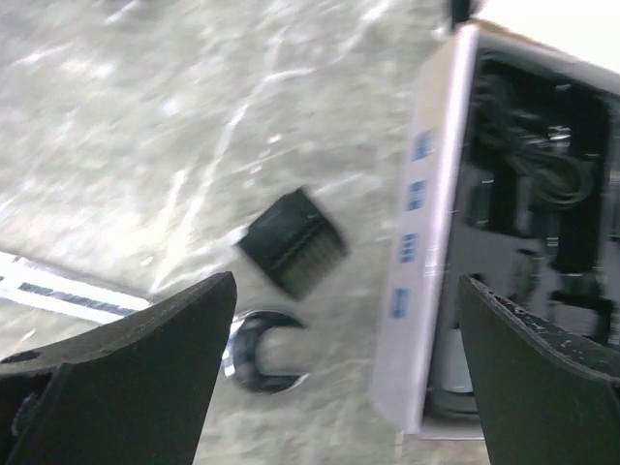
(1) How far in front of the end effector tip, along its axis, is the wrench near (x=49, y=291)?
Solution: 2.4 cm
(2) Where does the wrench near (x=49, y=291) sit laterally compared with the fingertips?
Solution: 14.6 cm to the left
